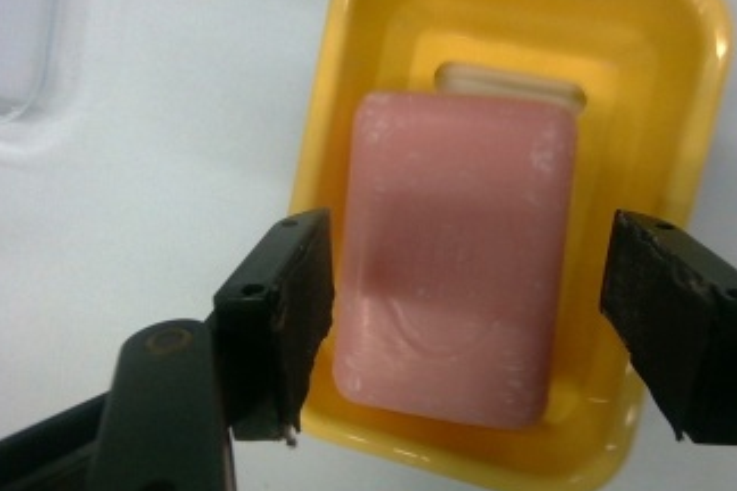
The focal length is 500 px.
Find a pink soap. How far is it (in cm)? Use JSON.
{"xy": [456, 253], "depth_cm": 9.4}
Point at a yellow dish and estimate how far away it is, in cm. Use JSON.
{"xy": [690, 55], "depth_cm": 10.9}
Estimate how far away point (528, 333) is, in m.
0.093
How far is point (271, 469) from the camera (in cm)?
16.7
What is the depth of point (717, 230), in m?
0.140
